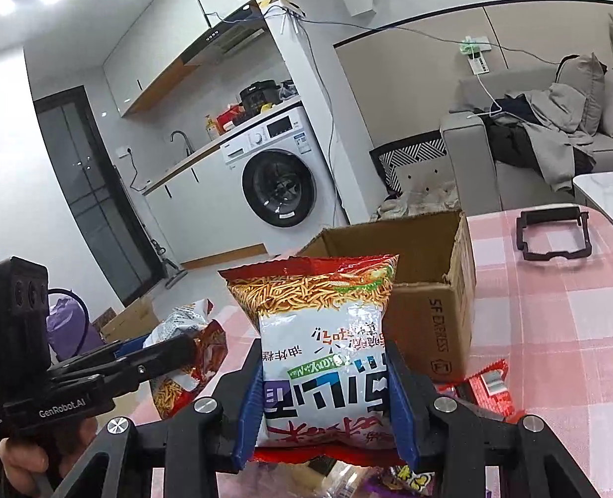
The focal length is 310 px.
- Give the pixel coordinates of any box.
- column 427, row 298
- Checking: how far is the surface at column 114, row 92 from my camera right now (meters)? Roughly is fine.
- 2.7 meters
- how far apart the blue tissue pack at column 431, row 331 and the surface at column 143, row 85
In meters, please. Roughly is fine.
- I can't answer that: there isn't a blue tissue pack in the photo.
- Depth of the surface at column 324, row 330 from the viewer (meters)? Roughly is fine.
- 0.1 meters
